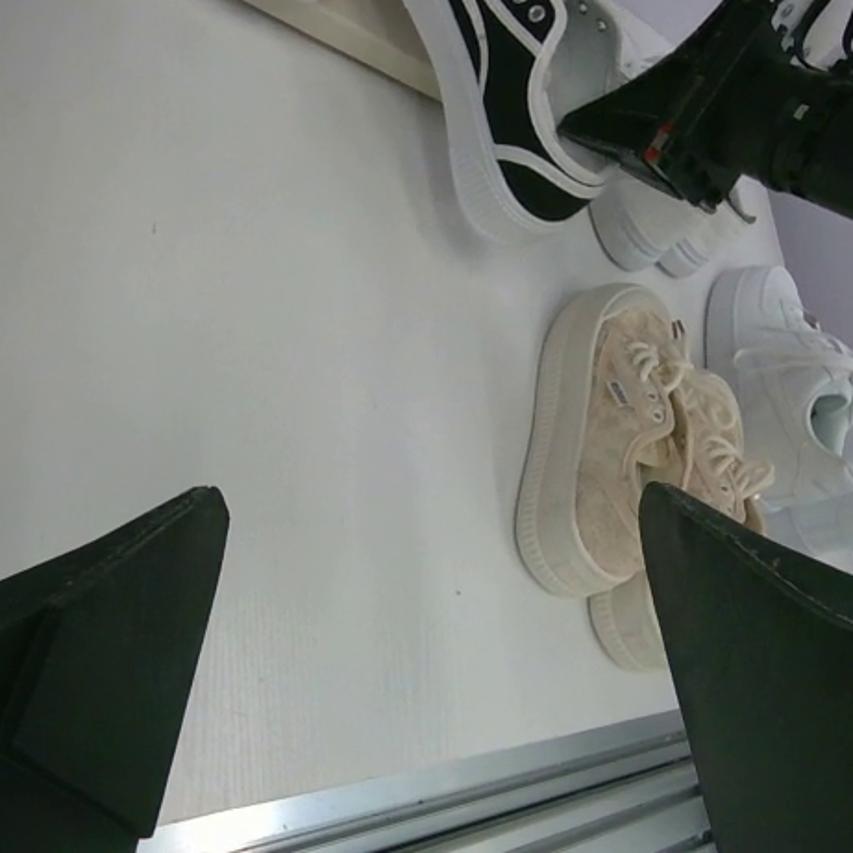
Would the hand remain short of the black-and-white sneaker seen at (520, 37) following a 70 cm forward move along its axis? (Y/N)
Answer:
N.
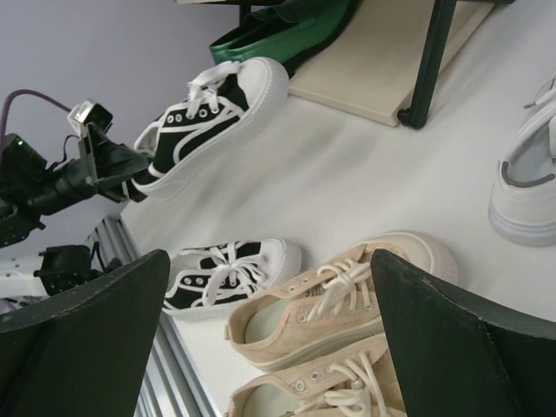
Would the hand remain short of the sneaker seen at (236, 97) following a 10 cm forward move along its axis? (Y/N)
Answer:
Y.
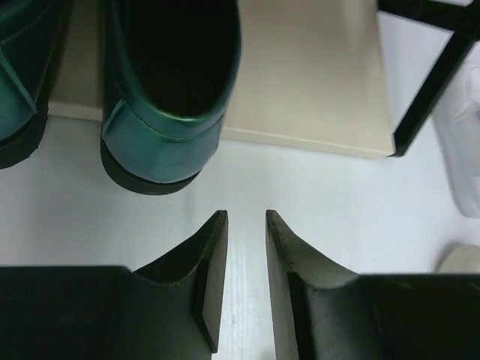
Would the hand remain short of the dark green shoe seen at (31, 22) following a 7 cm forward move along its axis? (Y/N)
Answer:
N.
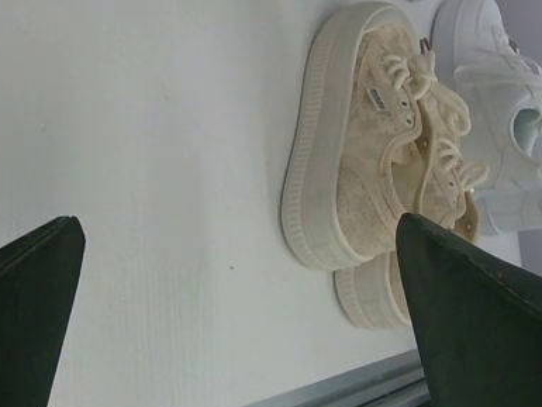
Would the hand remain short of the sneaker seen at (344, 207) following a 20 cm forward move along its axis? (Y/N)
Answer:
N.
